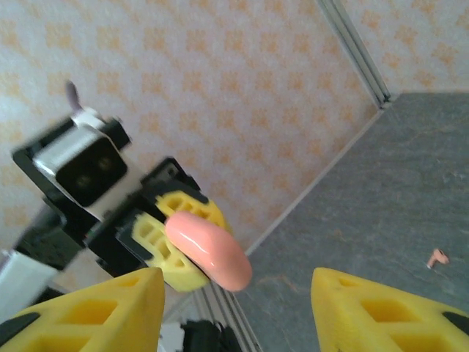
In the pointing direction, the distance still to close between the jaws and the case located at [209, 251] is 46 millimeters.
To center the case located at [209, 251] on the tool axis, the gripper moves 14 millimeters to the left and 27 millimeters down.
